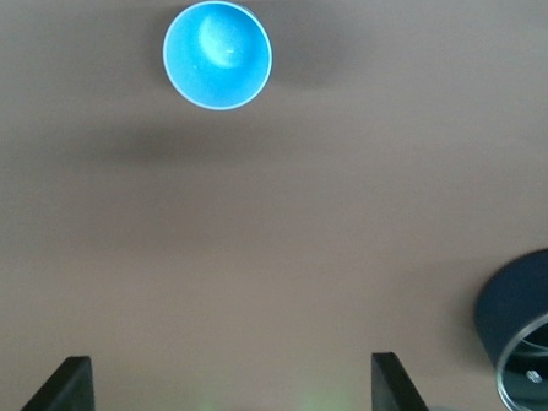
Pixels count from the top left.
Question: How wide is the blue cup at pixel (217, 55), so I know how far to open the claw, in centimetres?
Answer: The blue cup at pixel (217, 55): about 7.8 centimetres.

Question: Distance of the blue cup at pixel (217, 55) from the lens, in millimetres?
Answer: It's roughly 404 millimetres from the lens.

